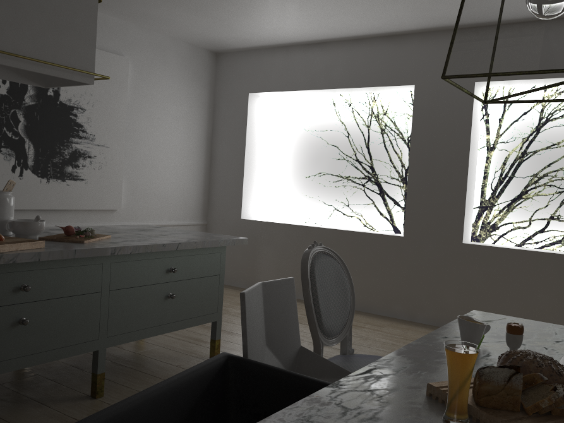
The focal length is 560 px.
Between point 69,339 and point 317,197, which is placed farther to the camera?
point 317,197

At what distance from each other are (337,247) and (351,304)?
107 inches

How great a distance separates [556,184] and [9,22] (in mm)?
3904

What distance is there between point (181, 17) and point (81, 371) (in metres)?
2.95

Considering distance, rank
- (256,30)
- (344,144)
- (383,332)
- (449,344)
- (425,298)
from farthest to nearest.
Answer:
(344,144)
(256,30)
(425,298)
(383,332)
(449,344)

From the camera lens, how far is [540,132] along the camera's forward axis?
4438 millimetres

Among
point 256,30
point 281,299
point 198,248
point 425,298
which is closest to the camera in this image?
point 281,299

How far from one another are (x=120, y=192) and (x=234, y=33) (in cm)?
173

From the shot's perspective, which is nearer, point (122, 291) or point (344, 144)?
point (122, 291)

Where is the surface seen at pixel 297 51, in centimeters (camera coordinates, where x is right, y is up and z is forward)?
(15, 151, 526)

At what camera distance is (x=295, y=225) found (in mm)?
5274

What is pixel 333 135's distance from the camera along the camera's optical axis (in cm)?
551

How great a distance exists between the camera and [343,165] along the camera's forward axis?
5444mm

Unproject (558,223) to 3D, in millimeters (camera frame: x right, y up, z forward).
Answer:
(2167, -97, 4366)

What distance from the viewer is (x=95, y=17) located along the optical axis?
2763 mm

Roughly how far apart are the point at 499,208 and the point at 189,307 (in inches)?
111

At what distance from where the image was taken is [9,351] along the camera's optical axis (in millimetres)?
2245

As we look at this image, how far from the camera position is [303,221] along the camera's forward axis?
571cm

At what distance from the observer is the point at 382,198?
5.21m

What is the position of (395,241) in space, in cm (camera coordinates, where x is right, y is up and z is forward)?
(96, -25, 470)

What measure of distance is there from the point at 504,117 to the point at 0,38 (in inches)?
148

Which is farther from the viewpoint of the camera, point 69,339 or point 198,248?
point 198,248

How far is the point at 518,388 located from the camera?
114cm
